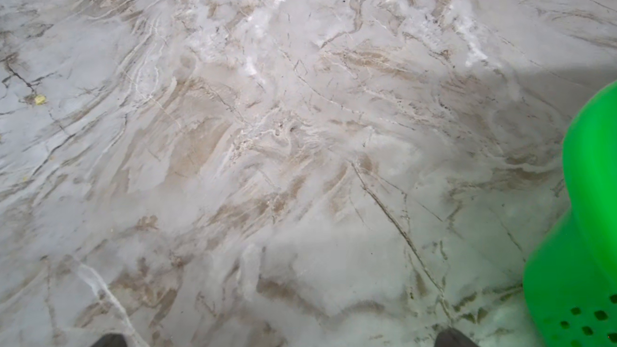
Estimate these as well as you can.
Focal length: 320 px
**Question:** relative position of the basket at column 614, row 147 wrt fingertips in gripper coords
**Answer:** 11.5 cm right / 4.5 cm up / 3.7 cm forward

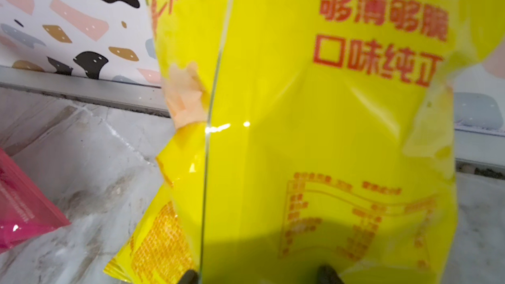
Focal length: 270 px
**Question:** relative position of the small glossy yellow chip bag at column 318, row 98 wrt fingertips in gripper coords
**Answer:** 1.4 cm right / 6.3 cm up / 0.3 cm forward

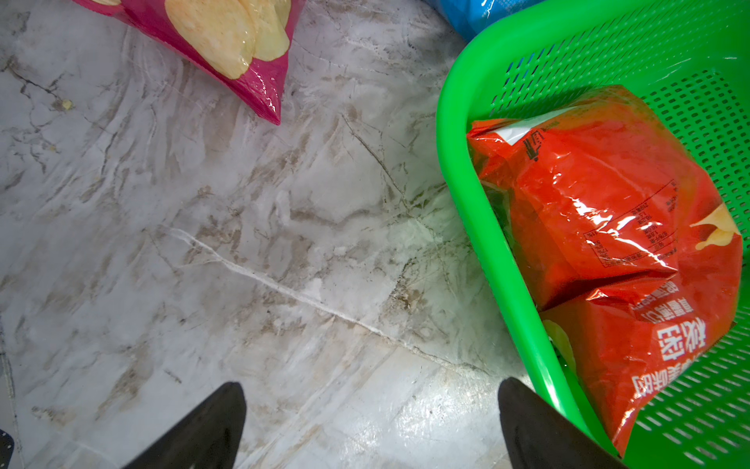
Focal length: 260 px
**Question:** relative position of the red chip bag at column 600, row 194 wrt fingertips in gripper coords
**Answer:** 12.3 cm right / 4.7 cm up / 7.4 cm forward

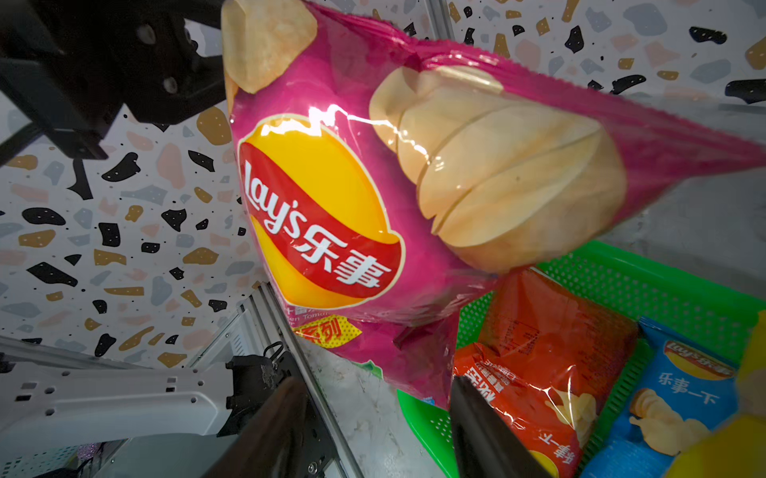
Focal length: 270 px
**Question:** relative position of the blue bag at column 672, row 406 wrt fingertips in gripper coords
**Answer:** 24.1 cm right / 12.7 cm down / 7.8 cm forward

